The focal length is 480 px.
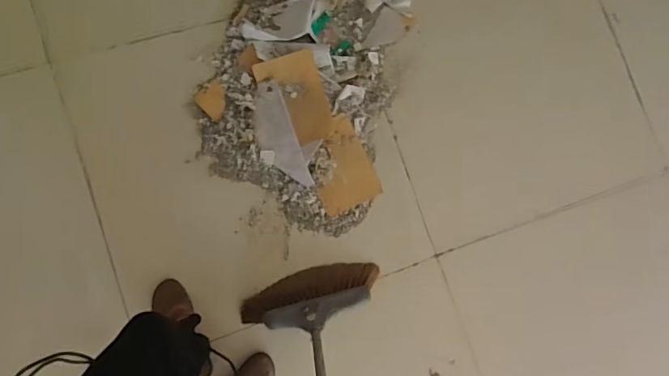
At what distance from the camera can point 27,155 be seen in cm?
118.2

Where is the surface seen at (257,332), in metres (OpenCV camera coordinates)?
(-0.198, 0.370, 1.226)

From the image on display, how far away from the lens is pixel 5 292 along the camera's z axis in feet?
3.467

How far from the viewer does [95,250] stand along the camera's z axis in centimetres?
120.3

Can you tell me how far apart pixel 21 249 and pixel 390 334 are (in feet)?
3.039

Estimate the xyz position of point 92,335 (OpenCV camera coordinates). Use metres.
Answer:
(-0.571, 0.349, 1.133)

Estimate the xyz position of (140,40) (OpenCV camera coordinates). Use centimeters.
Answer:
(-53.8, -41.0, 132.9)

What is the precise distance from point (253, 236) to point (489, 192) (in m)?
0.670

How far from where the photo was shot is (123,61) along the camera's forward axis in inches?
51.70

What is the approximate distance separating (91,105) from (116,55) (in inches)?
6.05

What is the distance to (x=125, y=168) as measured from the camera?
4.183ft

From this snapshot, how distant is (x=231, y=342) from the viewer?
1.218 meters

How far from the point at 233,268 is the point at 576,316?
0.982 meters

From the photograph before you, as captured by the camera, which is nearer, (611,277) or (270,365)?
(270,365)

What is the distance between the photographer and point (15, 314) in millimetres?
1058

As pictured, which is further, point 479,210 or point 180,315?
point 479,210

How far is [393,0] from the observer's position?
55.89 inches

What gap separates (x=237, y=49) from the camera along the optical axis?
4.374 feet

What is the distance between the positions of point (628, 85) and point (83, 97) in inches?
62.48

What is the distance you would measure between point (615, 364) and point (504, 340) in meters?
0.371

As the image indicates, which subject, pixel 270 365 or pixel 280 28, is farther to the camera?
pixel 280 28
